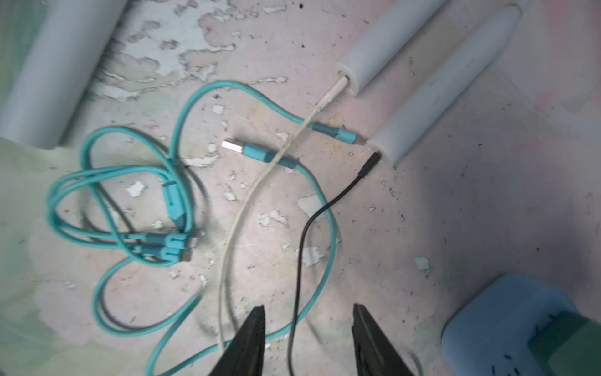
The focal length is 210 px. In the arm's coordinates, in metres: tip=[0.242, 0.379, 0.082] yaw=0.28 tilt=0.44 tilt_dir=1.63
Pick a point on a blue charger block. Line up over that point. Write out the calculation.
Blue charger block: at (487, 336)
Spot straight below the gripper: (296, 263)
Offset right in the image ≈ 0.137 m
Offset up in the image ≈ -0.046 m
Image right, in the arm's axes = (cos(yaw), sin(yaw)) = (cos(0.28), sin(0.28)) = (0.961, 0.276)
Image up, in the arm's axes = (-sin(yaw), cos(yaw)) = (-0.276, 0.961)
Move = offset right × image right + offset up × image up = 0.137 × (0.961, 0.276) + (-0.046) × (-0.276, 0.961) = (0.144, -0.006) m
New position = tip + move = (0.242, 0.379) + (0.144, -0.006) = (0.386, 0.373) m
Length of the move = √(0.144² + (-0.006)²) = 0.144 m
Lined up before moving (within 0.02 m)? 0.144 ≥ 0.02, so no
